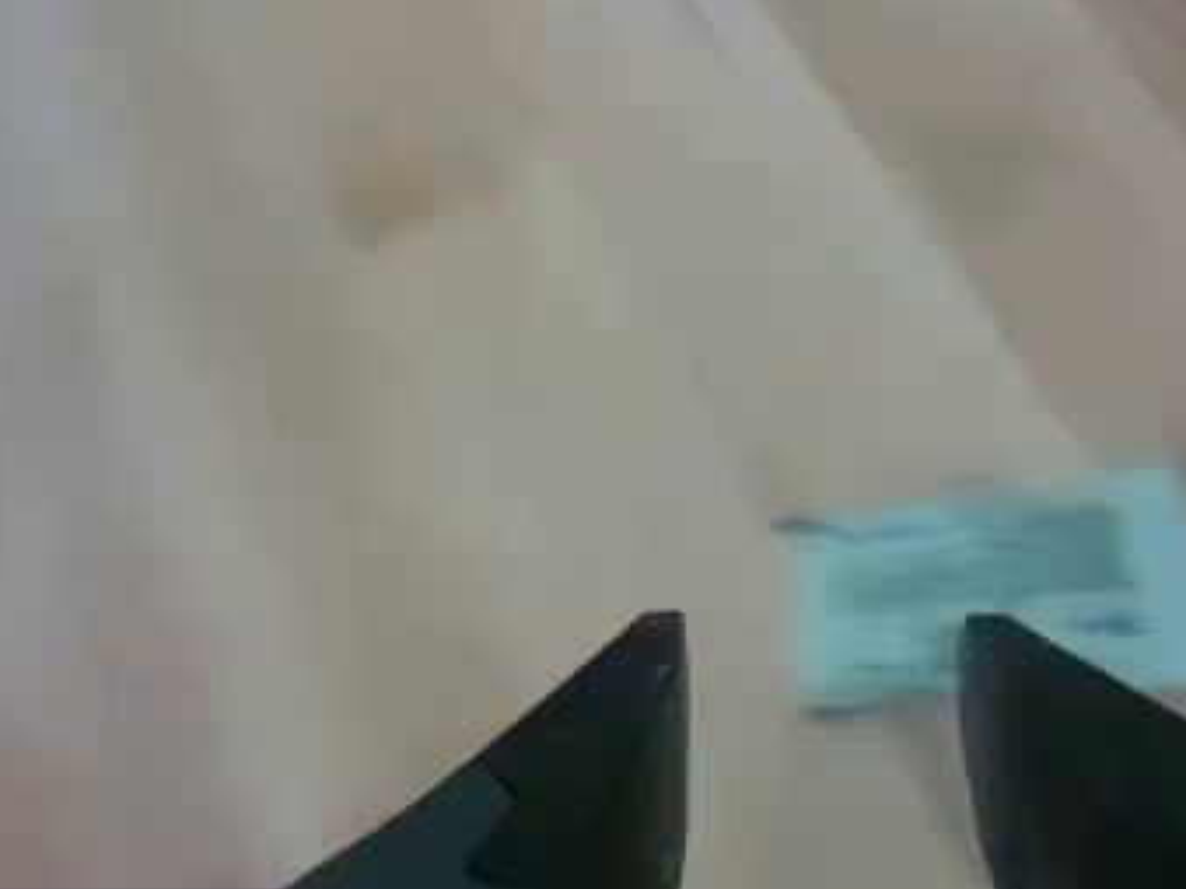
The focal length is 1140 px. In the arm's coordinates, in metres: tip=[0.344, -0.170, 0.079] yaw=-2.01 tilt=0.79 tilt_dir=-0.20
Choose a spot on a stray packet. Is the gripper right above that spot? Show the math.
Stray packet: pixel (1012, 572)
Going straight down, the gripper lands at: (894, 764)
Error right in the picture: about 0.020 m
Error up in the picture: about 0.025 m
Picture right, in the arm's axes = (cos(yaw), sin(yaw)) = (cos(-2.01), sin(-2.01)) = (-0.425, -0.905)
Picture up, in the arm's axes = (-sin(yaw), cos(yaw)) = (0.905, -0.425)
Move = error right * picture right + error up * picture up = 0.020 * (-0.425, -0.905) + 0.025 * (0.905, -0.425) = (0.014, -0.029) m
Target = tip + move = (0.344, -0.170) + (0.014, -0.029) = (0.358, -0.199) m
Distance to move = sqrt(0.014^2 + (-0.029)^2) = 0.032 m
Lined up (within 0.02 m)? 0.032 >= 0.02, so no
